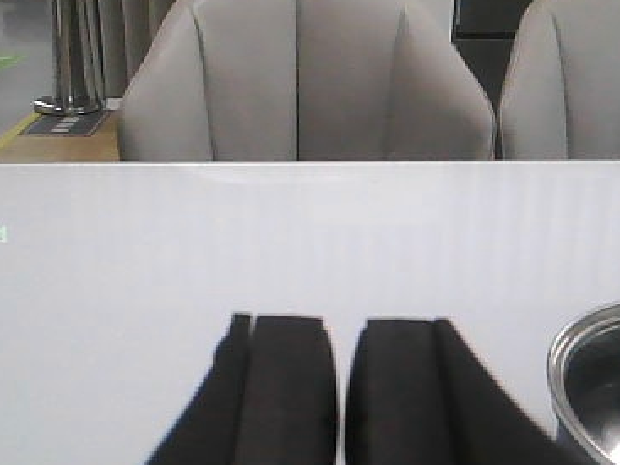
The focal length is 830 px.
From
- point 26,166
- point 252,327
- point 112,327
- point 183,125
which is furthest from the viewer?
point 183,125

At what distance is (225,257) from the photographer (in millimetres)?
651

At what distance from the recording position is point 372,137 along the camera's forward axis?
3.725 ft

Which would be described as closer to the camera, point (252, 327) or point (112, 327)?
point (252, 327)

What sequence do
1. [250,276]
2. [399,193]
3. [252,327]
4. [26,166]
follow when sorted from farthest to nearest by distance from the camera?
[26,166], [399,193], [250,276], [252,327]

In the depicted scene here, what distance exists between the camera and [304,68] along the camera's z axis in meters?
1.147

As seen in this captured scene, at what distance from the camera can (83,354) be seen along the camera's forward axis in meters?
0.519

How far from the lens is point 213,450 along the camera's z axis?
0.266ft

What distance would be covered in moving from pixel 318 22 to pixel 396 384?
3.570 ft

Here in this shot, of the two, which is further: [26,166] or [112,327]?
[26,166]

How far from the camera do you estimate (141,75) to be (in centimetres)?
104.8

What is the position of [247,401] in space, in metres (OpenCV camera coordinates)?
(-0.007, 0.018, 0.090)

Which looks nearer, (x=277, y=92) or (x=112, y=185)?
(x=112, y=185)

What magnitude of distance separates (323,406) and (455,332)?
0.070 ft

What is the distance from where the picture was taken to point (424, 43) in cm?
109.9

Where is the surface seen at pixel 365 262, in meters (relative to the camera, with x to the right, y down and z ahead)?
(0.043, 0.023, 0.642)

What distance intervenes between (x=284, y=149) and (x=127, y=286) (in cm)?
57.9

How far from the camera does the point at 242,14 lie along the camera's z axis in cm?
111.4

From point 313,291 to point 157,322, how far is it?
0.368ft

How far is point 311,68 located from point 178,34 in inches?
7.43

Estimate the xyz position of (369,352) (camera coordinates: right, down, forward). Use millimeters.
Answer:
(7, 14, 101)

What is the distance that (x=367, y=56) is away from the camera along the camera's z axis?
112.3 centimetres

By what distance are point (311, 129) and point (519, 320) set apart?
0.646 meters
